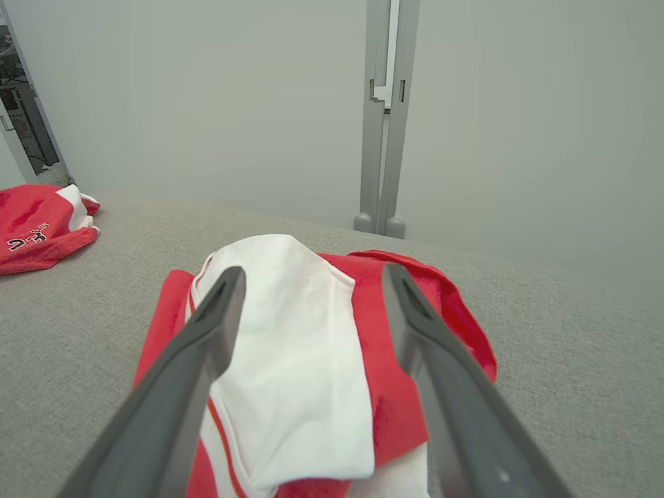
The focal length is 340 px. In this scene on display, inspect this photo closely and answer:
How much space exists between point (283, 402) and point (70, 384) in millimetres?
187

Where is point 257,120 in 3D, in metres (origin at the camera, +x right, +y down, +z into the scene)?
(-0.155, -0.269, 0.702)

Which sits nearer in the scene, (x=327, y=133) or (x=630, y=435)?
(x=630, y=435)

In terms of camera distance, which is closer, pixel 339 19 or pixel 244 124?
pixel 339 19

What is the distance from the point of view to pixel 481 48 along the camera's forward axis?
0.524 metres

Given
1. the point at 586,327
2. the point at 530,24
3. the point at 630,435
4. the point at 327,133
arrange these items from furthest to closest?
the point at 327,133
the point at 530,24
the point at 586,327
the point at 630,435

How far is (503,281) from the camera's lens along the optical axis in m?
0.338

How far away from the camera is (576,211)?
59.2 cm

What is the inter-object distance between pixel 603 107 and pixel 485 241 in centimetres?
26.8

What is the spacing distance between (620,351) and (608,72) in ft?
1.406

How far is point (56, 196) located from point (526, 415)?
525 millimetres

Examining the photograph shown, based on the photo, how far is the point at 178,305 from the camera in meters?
0.219

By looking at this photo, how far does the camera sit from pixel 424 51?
1.810 ft

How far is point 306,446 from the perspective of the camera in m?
0.132

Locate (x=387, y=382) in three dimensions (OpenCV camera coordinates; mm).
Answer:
(27, 64, 166)

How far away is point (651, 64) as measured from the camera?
1.536 ft

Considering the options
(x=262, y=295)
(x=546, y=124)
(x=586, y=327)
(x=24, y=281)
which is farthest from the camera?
(x=546, y=124)

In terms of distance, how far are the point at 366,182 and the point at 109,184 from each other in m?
0.771

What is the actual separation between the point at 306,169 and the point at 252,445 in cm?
64.2

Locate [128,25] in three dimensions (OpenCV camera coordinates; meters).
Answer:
(-0.438, -0.485, 0.685)

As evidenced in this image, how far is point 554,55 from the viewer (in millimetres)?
500

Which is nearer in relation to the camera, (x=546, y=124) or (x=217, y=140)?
(x=546, y=124)

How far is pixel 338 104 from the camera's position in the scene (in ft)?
2.083
